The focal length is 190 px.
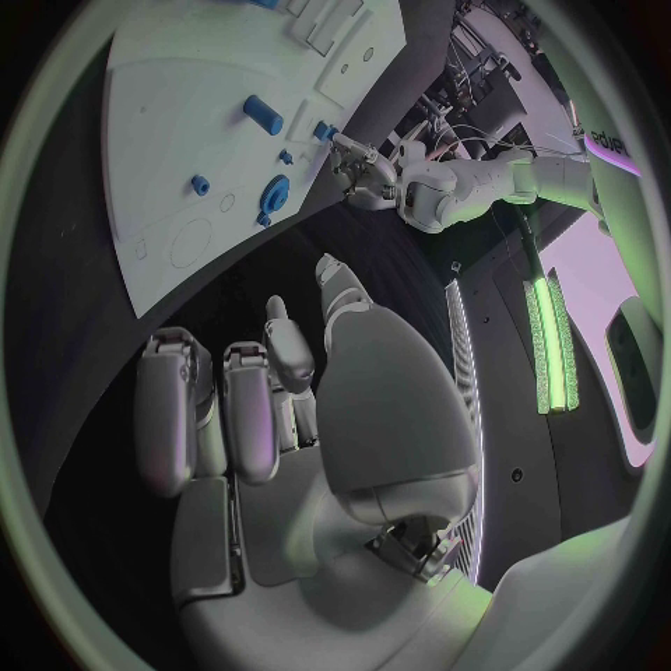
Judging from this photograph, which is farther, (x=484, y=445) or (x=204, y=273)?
(x=484, y=445)

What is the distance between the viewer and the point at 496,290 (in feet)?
5.518

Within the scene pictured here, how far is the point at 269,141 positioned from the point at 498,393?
1768mm

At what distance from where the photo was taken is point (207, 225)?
0.190 meters

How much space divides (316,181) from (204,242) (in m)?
0.297

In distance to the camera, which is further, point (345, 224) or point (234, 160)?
point (345, 224)

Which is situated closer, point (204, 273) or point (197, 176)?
point (197, 176)

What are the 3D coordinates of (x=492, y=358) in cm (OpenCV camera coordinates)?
(145.6, 16.7, 132.1)

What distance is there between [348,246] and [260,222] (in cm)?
106.3

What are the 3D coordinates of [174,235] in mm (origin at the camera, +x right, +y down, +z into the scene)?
(-166, -85, 148)

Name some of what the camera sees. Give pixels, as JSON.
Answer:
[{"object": "board", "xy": [182, 84]}]

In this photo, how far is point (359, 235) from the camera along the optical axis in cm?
143.7

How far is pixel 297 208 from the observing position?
1.344 feet

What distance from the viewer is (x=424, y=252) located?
2.574 meters

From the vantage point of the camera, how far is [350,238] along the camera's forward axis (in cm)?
132.1

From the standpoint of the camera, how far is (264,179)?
0.229 m

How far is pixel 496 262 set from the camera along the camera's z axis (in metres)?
1.909

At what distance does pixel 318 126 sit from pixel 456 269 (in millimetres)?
3069
